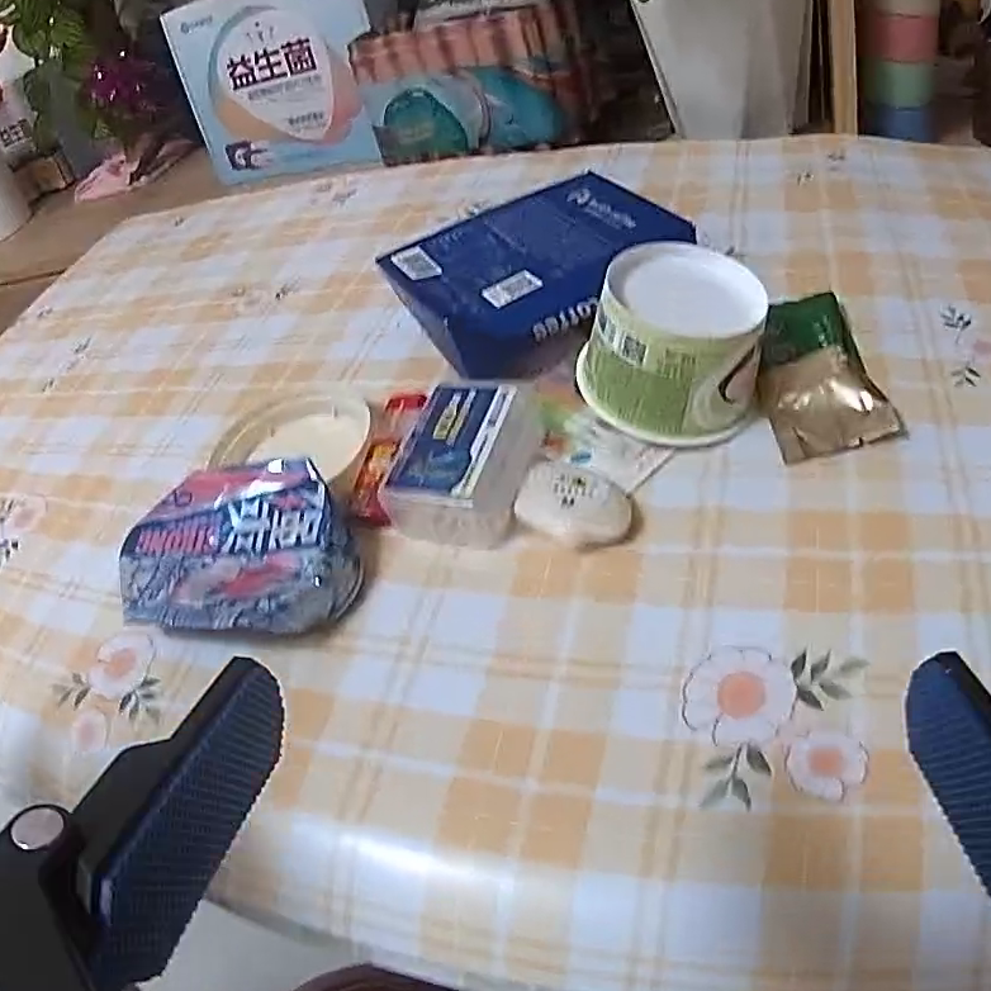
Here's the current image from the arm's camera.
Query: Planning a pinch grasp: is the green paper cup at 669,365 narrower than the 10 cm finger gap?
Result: yes
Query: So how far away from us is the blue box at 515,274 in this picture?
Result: 40.9 cm
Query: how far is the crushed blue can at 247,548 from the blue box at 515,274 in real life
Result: 19.8 cm
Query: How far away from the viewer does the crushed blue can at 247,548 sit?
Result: 31.3 cm
